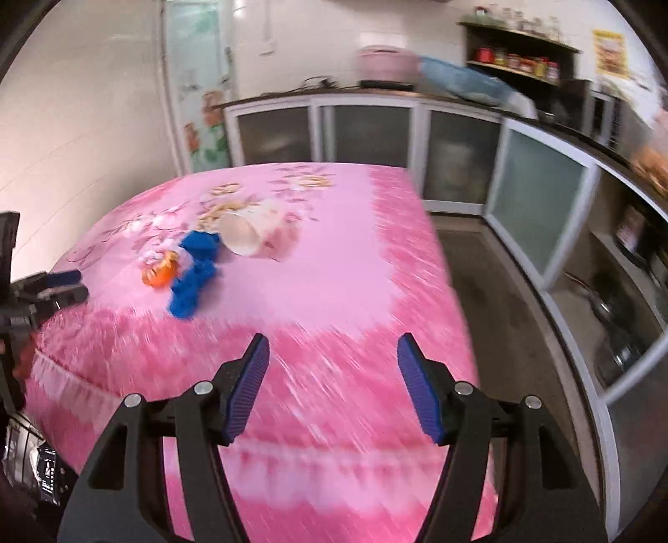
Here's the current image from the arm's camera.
Q: Let me know how far beyond pixel <215, 191> pixel <454, 137> sits along the viewing direction. Measure in inches. Just the number.
A: 20.3
Q: What depth does the camera see pixel <236, 124> at? Measure in inches. Just the number.
A: 40.5
Q: Pixel <215, 191> is how far from pixel <236, 124>? Measure in inches. Just the number.
A: 29.5
Q: Can you tell how far pixel <128, 245> is from the camera? Measure in inches. Just the number.
A: 15.3
Q: depth of pixel <180, 140>
Measure in inches. Just the number.
A: 64.4
